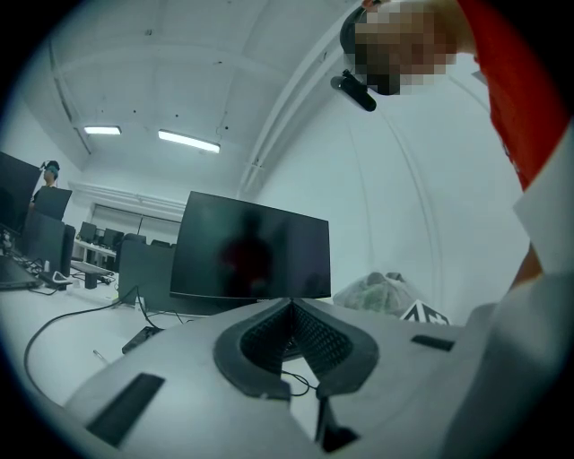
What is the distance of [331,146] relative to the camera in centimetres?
109.6

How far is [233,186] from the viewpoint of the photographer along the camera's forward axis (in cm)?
352.5

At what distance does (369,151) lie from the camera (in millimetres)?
733

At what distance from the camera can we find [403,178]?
1.773ft

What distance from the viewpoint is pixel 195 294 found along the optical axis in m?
0.357

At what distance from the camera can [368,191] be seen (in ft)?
2.373

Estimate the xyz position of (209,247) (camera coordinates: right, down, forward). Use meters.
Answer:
(-0.260, 0.064, 0.410)

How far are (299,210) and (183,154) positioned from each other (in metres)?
3.125

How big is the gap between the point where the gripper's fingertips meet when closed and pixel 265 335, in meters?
0.048

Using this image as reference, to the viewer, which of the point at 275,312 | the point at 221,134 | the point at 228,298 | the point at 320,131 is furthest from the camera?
the point at 221,134

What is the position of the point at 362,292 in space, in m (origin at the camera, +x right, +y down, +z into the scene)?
(0.265, 0.226, 0.415)

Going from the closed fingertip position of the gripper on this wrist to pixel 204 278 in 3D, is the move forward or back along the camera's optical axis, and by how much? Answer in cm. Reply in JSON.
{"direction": "forward", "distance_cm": 27.1}

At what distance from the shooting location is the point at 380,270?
0.580m

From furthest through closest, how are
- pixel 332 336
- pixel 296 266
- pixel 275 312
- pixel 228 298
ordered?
pixel 296 266, pixel 228 298, pixel 275 312, pixel 332 336

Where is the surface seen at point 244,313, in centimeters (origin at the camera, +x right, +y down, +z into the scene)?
(-2.8, 5.5, 7.7)

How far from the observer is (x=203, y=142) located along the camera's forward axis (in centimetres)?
195.5

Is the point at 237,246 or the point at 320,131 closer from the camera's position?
the point at 237,246

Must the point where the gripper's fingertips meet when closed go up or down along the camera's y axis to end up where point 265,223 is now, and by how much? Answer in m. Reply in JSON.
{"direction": "up", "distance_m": 0.073}

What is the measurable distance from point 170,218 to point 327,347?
4.604 metres

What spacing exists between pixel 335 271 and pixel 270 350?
2.817 feet

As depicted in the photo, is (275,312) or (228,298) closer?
(275,312)

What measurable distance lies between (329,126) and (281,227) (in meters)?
1.292

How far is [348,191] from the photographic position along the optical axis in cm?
86.2

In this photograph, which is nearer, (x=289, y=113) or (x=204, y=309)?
(x=204, y=309)

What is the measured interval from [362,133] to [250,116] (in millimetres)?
2233

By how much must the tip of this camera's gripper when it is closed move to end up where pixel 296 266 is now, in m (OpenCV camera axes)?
(0.027, 0.100, 0.422)

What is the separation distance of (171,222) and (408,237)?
483.2 cm
